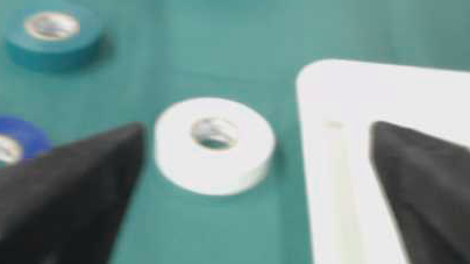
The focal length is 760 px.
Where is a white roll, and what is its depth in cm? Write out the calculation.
Position in the image: (215, 143)
Opposite edges: (156, 146), (273, 146)
Size in the image = 273 - 156 = 117 px
Actual size ≈ 7.6 cm
Distance from the camera = focal length × actual size / size in the image = 760 × 7.6 / 117 = 49.4 cm
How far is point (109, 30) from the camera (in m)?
0.613
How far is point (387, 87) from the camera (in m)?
0.547
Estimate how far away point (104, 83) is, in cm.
55.8
